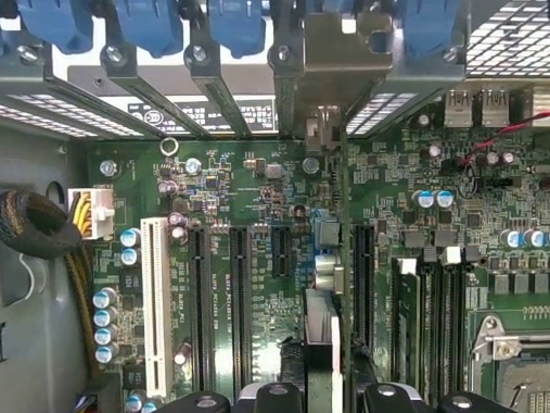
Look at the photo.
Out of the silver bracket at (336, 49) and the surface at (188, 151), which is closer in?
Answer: silver bracket at (336, 49)
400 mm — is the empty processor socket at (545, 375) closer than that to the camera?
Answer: yes
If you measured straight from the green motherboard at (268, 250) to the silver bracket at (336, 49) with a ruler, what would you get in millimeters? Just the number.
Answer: 126
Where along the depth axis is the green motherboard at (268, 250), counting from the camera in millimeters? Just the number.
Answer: 215
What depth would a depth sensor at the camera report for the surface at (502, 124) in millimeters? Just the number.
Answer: 194
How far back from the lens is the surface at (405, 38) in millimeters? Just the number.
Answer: 97
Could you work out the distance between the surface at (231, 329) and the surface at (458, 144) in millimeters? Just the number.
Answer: 147
